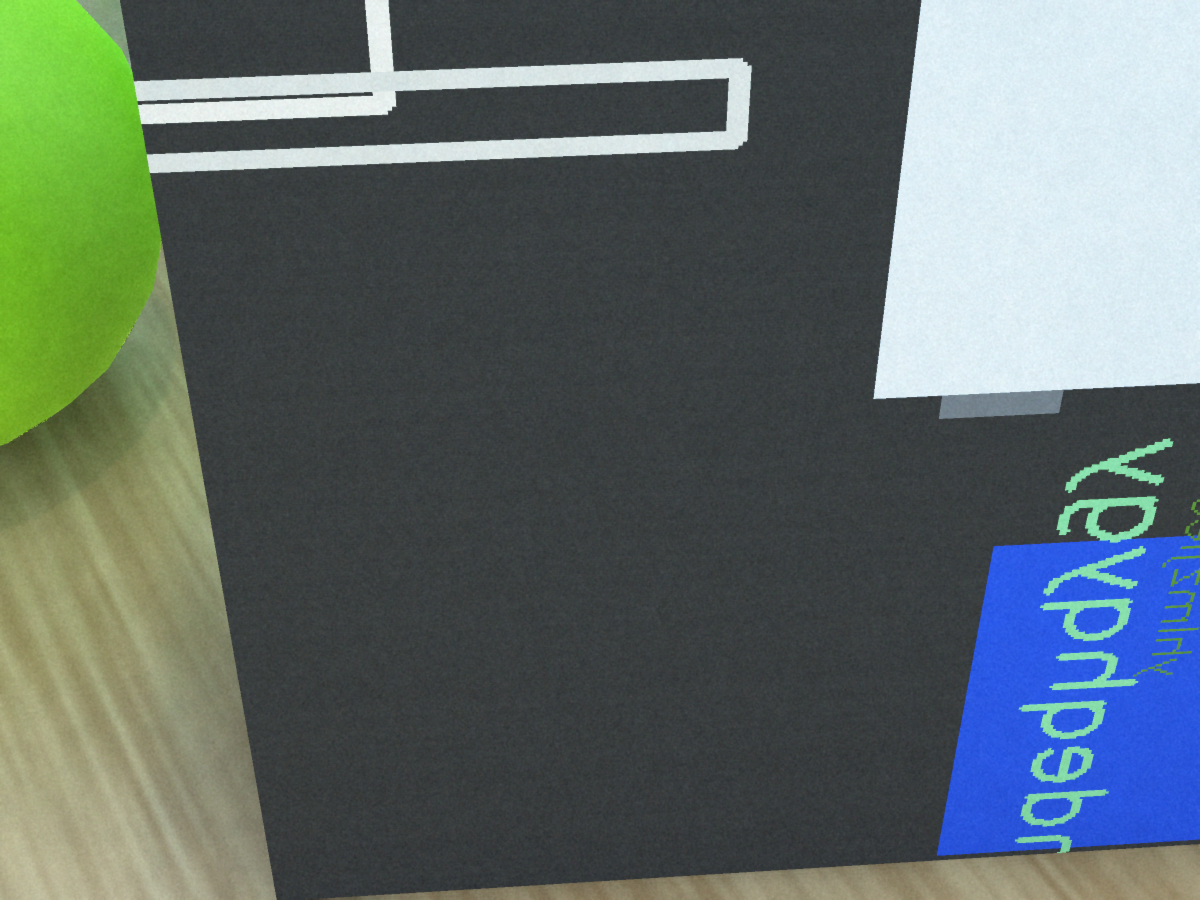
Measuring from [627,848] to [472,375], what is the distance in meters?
0.075

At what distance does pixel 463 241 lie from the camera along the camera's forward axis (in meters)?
0.179

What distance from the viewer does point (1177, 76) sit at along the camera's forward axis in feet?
0.569

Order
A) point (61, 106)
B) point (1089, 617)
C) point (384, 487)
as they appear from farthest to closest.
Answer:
point (61, 106) → point (1089, 617) → point (384, 487)

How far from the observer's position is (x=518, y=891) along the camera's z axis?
0.798ft

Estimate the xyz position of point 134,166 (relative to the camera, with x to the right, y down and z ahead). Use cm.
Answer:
(-6.5, -3.9, 27.9)

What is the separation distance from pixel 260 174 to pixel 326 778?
8.1cm

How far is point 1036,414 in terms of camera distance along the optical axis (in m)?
0.198

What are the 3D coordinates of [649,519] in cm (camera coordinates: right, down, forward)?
(0.5, 0.7, 20.4)

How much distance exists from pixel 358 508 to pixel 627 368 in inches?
1.23

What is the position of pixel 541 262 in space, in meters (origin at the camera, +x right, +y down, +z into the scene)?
(-0.005, -0.017, 0.181)

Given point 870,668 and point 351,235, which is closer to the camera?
point 351,235

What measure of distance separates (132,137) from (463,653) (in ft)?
0.344

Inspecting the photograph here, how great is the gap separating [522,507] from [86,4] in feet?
0.686

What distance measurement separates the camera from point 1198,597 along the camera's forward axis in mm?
218

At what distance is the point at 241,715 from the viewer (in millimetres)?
264

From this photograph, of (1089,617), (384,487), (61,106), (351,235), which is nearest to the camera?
(351,235)

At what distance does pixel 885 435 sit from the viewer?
0.652 feet

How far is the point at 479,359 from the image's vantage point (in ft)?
0.618

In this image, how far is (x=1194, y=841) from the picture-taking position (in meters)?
0.247

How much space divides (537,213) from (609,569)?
0.045m

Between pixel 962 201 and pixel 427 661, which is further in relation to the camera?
pixel 427 661
